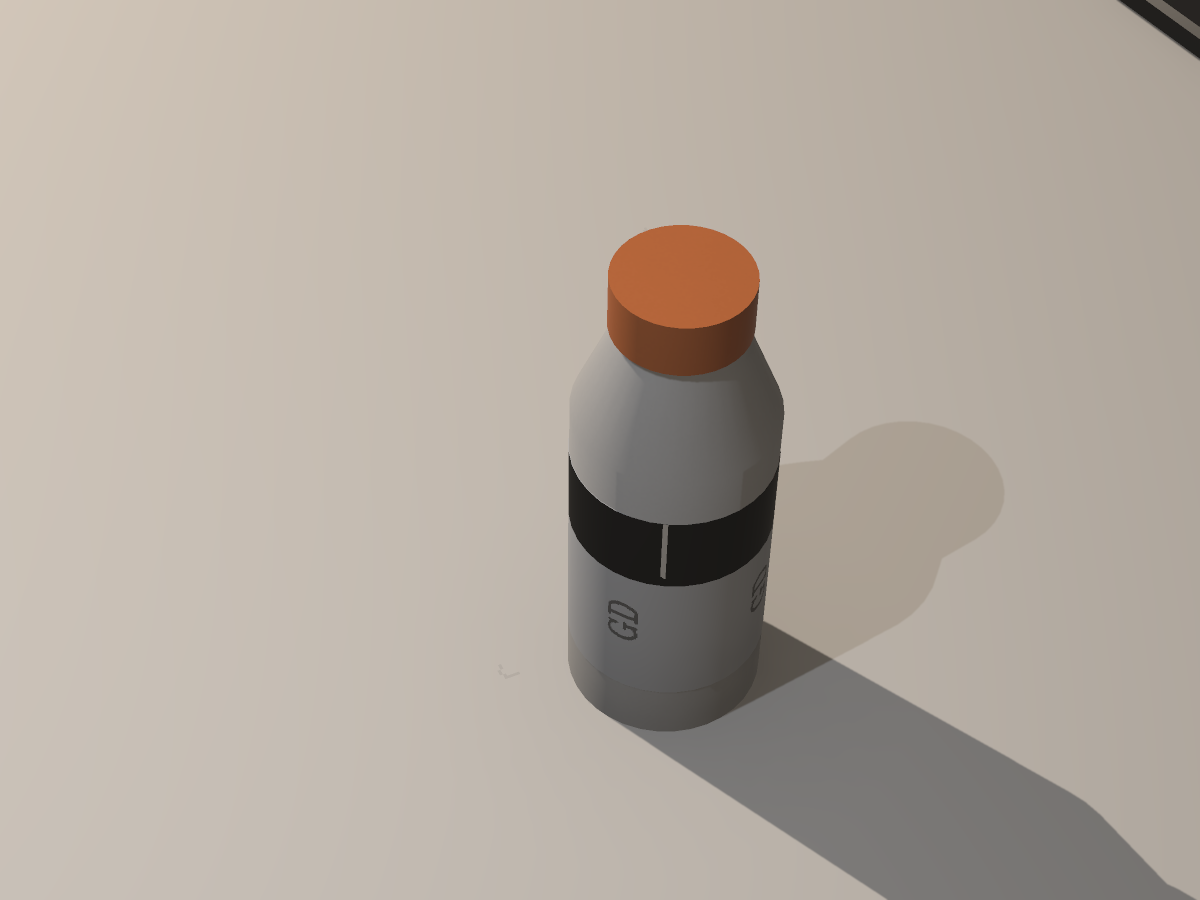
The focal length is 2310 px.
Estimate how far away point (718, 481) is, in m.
0.469
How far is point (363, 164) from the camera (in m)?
0.664
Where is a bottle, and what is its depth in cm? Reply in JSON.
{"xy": [672, 485], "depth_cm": 46.8}
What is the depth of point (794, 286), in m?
0.632
